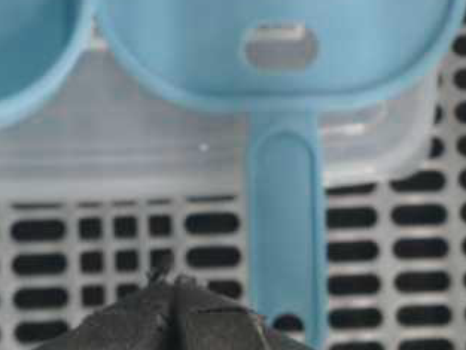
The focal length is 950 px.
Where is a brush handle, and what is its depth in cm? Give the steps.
Location: (286, 222)
Opposite edges: (248, 233), (324, 231)
Span in the image = √((324 - 248)² + (233 - 231)²) = 76 px
True span ≈ 2.5 cm
Distance = focal length × true span / span in the image = 950 × 2.5 / 76 = 31.2 cm
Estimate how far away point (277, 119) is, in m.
0.316
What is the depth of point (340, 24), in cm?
32.0
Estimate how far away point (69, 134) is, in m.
0.325
